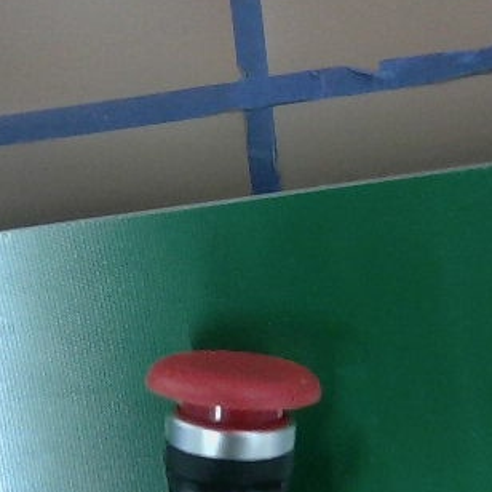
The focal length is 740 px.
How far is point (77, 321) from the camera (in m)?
0.187
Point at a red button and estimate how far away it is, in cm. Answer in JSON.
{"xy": [224, 388], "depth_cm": 16.1}
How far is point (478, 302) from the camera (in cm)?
18.2
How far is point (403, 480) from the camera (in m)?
0.187
